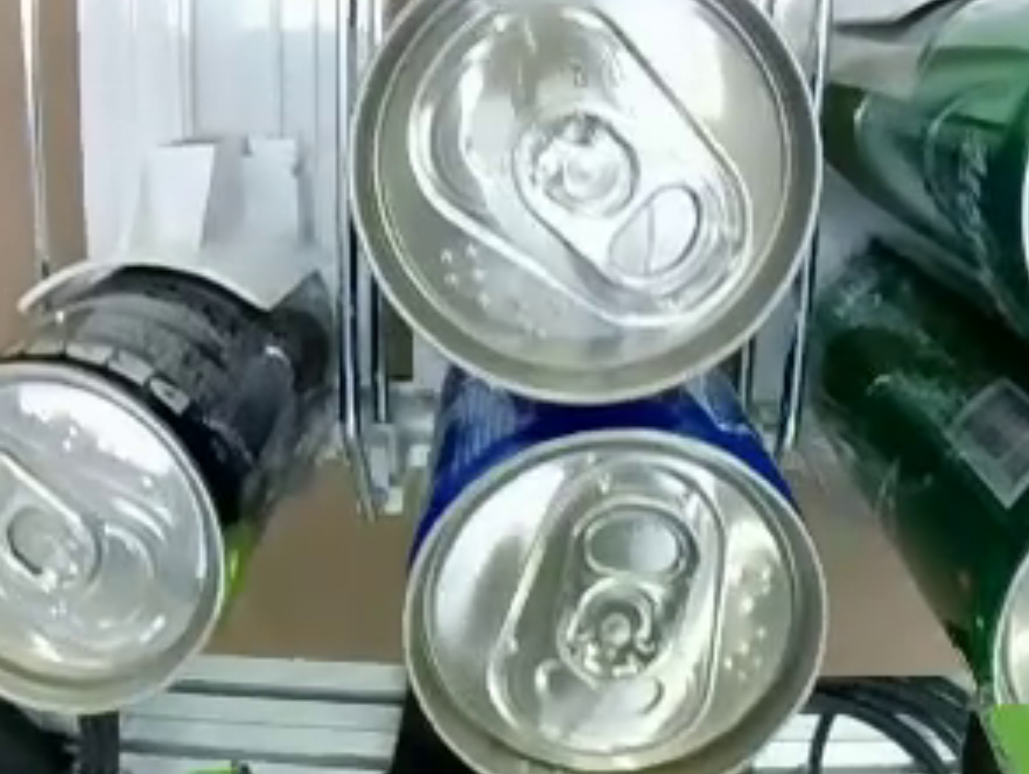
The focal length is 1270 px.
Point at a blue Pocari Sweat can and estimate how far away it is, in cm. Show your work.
Pixel: (614, 614)
Edges: (408, 588), (824, 600)
Size in pixels = sqrt((824 - 408)^2 + (600 - 588)^2) = 416 px
Real size: about 5.0 cm
Depth = focal length * real size / size in pixels = 1270 * 5.0 / 416 = 15.3 cm
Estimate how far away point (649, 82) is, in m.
0.131
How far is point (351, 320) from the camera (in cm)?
27.3
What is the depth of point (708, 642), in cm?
15.1
